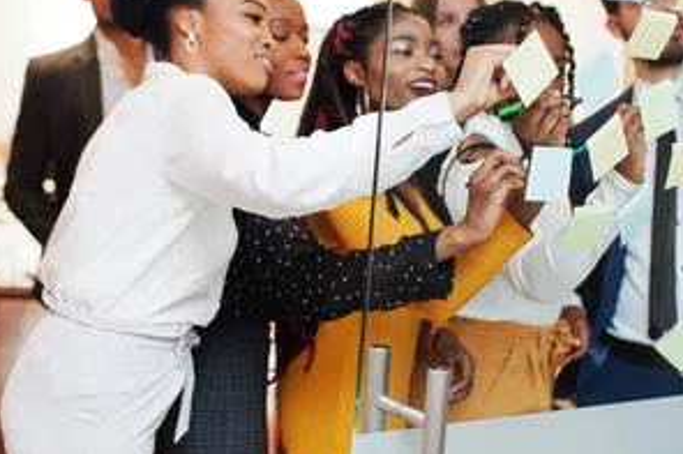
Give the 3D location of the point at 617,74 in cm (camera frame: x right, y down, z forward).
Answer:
(42, -24, 189)

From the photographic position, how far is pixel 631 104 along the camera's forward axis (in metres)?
1.94

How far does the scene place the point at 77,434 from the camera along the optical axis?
1.88 m

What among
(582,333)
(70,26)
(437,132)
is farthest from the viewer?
(70,26)

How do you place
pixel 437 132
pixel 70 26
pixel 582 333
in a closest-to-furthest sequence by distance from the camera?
pixel 437 132 < pixel 582 333 < pixel 70 26

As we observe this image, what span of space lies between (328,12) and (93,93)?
940 mm

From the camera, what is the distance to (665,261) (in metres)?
2.09

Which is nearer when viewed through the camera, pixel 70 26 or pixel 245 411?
pixel 245 411

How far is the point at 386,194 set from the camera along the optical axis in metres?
1.75

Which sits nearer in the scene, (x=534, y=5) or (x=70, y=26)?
(x=534, y=5)

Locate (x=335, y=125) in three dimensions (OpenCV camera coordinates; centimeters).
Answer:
(-1, -16, 194)

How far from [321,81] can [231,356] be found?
19.5 inches

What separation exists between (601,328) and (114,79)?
4.65ft

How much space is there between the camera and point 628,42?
189cm

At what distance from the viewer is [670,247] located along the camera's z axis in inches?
82.3

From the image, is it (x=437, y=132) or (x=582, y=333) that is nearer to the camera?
(x=437, y=132)

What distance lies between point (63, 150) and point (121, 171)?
3.63ft

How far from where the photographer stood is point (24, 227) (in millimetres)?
3023

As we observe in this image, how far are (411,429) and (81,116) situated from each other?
1.46 m

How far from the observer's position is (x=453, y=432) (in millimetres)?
1849

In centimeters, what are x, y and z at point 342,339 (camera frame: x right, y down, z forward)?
(0, 19, 204)

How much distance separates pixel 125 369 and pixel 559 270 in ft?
2.27

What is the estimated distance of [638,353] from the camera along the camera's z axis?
2.11m
